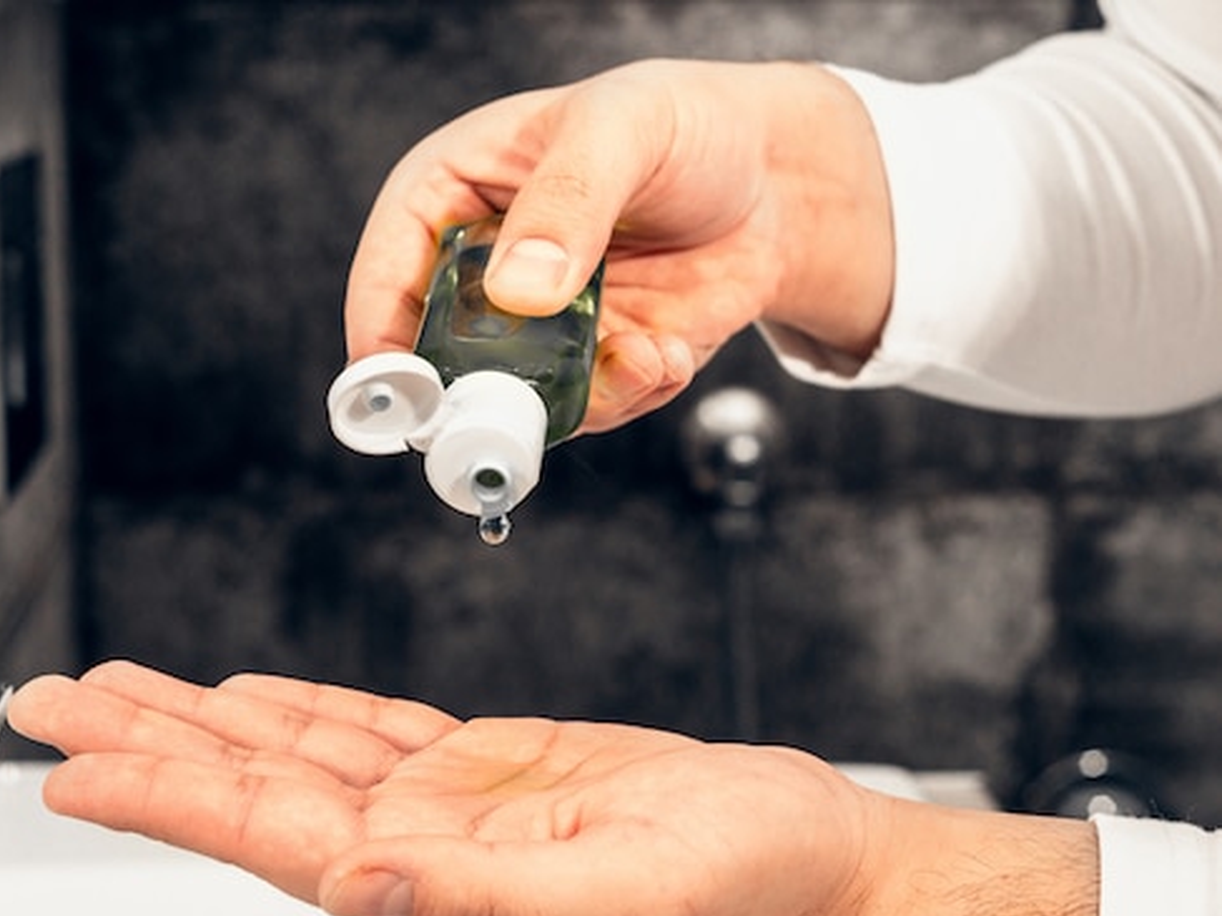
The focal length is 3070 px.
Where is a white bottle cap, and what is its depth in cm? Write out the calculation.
Pixel: (445, 427)
Edge pixels: (334, 382), (538, 465)
Size in pixels = √((538 − 334)² + (465 − 382)²) = 220 px
True size ≈ 4.6 cm
Depth = focal length × true size ÷ size in pixels = 3070 × 4.6 ÷ 220 = 64.2 cm
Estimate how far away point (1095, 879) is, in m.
0.68
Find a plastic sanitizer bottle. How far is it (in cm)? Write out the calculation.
Pixel: (475, 387)
Edge pixels: (427, 480), (598, 269)
Size in pixels = √((598 − 427)² + (480 − 269)²) = 272 px
True size ≈ 5.8 cm
Depth = focal length × true size ÷ size in pixels = 3070 × 5.8 ÷ 272 = 65.5 cm
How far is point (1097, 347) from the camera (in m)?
0.88
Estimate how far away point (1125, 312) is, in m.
0.88
